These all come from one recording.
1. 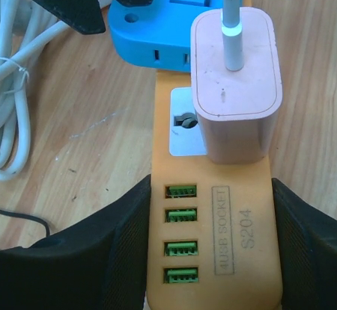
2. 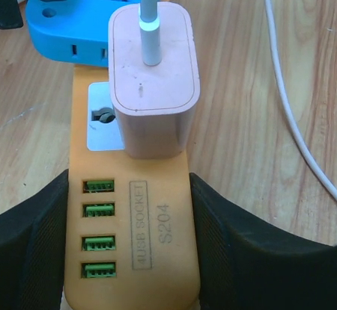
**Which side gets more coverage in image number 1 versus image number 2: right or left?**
Left

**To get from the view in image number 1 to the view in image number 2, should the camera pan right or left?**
Right

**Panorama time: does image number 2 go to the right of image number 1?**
Yes

